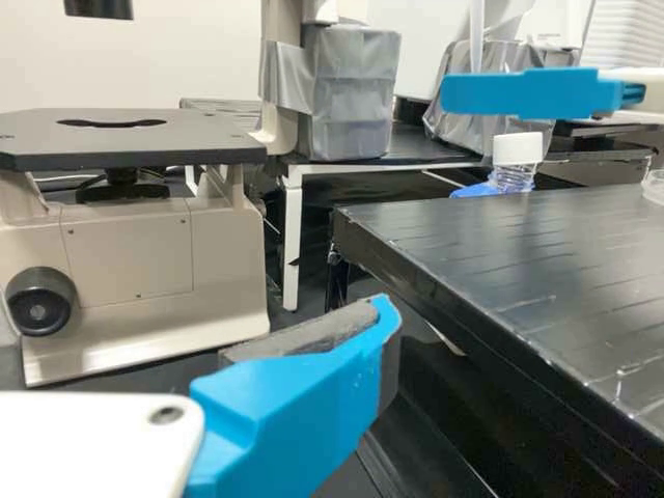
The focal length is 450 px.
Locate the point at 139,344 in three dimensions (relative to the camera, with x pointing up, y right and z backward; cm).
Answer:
(-7.9, -16.0, -37.9)

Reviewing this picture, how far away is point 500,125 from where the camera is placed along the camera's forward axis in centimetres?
46.6

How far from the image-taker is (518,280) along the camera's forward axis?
0.22 meters

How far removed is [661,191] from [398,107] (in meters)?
0.42

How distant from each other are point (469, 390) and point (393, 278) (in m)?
0.18

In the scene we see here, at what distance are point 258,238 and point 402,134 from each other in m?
0.30

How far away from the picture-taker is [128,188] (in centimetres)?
36.9

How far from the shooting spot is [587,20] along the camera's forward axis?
1.541 ft

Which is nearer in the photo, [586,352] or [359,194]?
[586,352]

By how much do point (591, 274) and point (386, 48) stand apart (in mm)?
267

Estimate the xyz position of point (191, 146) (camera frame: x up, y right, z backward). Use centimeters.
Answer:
(7.2, -9.8, -31.9)

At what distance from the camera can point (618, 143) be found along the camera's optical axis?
2.155 ft

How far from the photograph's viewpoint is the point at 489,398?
14.63 inches

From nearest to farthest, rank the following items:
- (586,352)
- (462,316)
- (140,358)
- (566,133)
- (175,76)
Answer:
(586,352), (462,316), (140,358), (566,133), (175,76)

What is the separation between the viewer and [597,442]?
0.15 meters

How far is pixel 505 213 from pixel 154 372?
0.990ft

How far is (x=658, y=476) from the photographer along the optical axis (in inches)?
5.18

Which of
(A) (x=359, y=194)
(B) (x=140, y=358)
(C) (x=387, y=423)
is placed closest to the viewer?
(C) (x=387, y=423)

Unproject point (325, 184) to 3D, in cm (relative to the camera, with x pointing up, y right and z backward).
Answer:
(12.3, -1.3, -85.2)

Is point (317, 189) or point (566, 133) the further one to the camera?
point (317, 189)

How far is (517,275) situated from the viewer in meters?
0.23

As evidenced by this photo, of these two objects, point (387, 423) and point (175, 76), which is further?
point (175, 76)

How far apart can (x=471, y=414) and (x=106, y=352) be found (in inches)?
11.54
